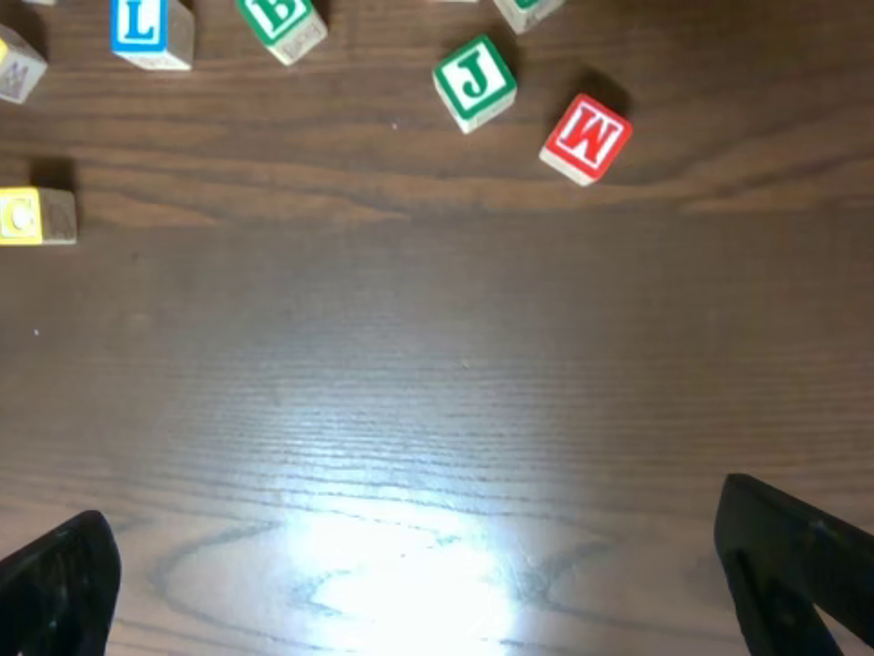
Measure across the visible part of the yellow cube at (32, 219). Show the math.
Physical span: about 3.0 cm
Edge pixels: (32, 188), (32, 245)
Span in pixels = 245 - 188 = 57 px
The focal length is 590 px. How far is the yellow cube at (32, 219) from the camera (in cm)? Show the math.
Depth = focal length * physical span / span in pixels = 590 * 3.0 / 57 = 31.1 cm
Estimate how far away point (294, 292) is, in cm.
33.4
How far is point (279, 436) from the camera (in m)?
0.347
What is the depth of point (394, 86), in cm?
31.2
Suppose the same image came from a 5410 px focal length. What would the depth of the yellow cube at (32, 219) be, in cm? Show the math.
Depth = focal length * physical span / span in pixels = 5410 * 3.0 / 57 = 284.7 cm
